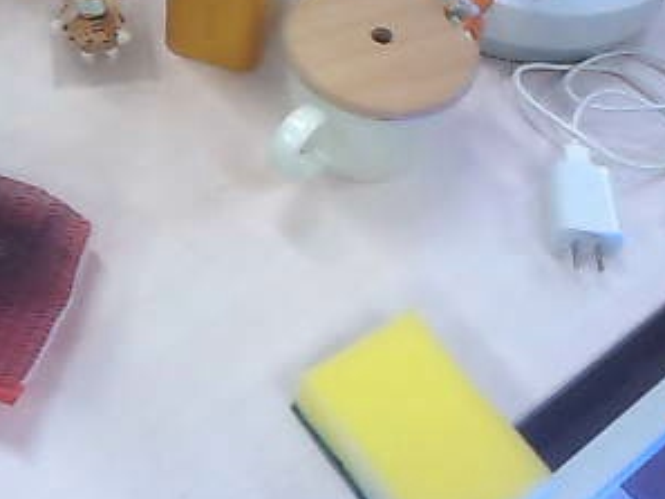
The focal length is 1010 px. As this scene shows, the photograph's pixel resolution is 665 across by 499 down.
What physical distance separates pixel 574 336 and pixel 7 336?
283mm

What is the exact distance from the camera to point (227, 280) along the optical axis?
527 millimetres

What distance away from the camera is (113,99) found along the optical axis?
583 mm

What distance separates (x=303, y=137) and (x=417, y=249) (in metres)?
0.099

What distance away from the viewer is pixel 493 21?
2.031 feet

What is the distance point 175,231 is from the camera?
539 mm

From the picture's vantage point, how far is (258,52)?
60.5 cm

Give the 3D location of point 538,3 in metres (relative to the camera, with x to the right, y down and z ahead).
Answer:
(0.125, -0.149, 0.611)

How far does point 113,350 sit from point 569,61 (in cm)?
34.4

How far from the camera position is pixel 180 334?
50.6 centimetres

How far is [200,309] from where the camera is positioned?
515 millimetres

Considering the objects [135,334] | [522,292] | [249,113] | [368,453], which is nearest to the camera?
[368,453]

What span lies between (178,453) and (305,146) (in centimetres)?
16.7

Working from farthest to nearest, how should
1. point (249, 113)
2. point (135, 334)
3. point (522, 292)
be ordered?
point (249, 113) > point (522, 292) > point (135, 334)

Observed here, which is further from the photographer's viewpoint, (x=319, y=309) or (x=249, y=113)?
(x=249, y=113)

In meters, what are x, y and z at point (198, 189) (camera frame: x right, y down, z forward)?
(-0.074, -0.033, 0.557)

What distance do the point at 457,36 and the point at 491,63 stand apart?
114mm

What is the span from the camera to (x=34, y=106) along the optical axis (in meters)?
0.571

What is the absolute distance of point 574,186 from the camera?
22.34 inches

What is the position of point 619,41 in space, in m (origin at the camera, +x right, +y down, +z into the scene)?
(0.186, -0.135, 0.660)

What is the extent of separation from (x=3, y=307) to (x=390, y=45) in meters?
0.234

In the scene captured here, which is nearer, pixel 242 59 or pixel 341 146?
pixel 341 146

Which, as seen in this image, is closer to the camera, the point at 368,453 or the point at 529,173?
the point at 368,453
